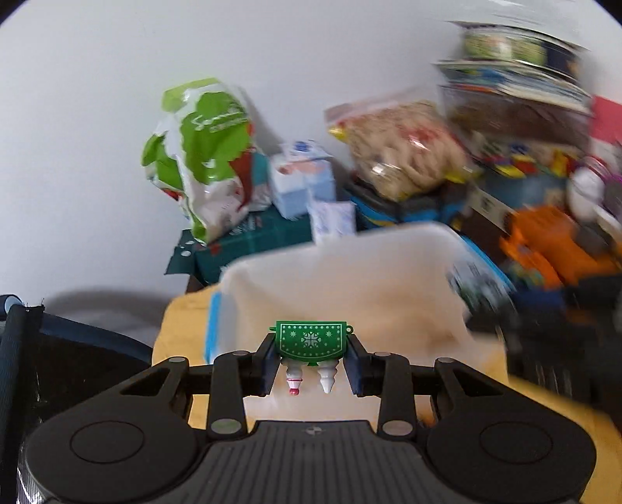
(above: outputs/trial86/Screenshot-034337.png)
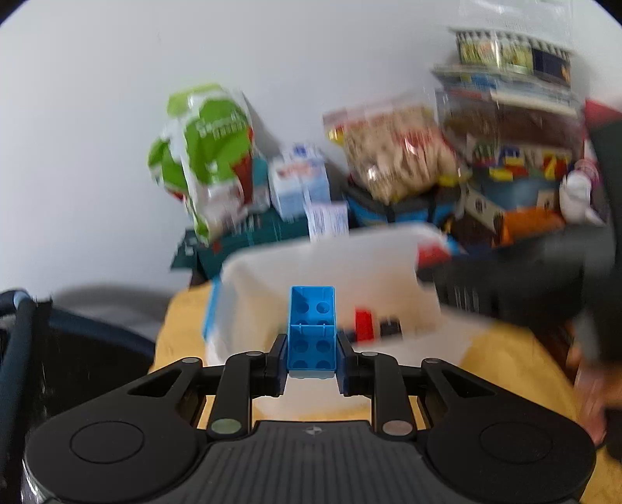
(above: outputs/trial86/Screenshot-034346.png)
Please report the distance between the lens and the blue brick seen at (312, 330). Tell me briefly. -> Close to 13.3 centimeters.
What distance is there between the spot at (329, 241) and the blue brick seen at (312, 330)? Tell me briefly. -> It comes to 22.7 centimeters.
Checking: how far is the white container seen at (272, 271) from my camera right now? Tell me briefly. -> Looks like 35.6 centimeters.
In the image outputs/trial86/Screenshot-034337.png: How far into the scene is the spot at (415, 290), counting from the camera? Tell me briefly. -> Approximately 38.1 centimeters.
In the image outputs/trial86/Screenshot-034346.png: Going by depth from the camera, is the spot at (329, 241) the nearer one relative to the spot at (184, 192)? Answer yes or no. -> yes
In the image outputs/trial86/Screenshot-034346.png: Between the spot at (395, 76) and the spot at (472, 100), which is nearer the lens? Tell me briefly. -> The spot at (472, 100) is in front.
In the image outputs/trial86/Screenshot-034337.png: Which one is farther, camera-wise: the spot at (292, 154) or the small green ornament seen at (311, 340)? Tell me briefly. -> Farther: the spot at (292, 154)
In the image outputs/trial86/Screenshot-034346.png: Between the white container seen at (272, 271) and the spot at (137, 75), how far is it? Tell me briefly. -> approx 55.8 centimeters
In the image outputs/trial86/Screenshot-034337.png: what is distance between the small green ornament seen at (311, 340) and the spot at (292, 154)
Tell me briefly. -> Roughly 45.6 centimeters in a straight line.
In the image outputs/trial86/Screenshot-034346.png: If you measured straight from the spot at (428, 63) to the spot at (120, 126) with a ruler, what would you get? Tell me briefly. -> My estimate is 74.9 centimeters.
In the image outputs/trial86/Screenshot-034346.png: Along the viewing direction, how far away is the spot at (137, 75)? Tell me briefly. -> Somewhere near 43.9 centimeters.
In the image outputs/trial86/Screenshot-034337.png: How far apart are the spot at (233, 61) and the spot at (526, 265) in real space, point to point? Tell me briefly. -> Just about 67.2 centimeters.
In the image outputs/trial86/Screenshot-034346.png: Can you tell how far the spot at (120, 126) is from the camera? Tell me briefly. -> That's 49.8 centimeters.
